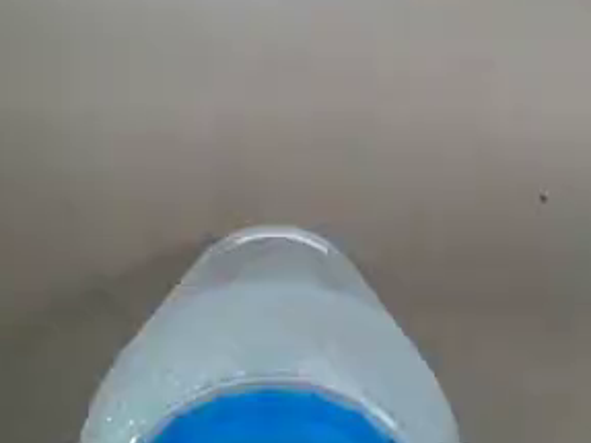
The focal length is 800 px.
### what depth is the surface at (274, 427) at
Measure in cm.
14.0 centimetres.

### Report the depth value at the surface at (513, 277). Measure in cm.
39.5 centimetres.

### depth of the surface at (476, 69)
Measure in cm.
38.2 centimetres.

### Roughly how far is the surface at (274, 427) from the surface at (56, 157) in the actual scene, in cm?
28.9 centimetres.

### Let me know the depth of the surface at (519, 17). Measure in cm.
37.7 centimetres.

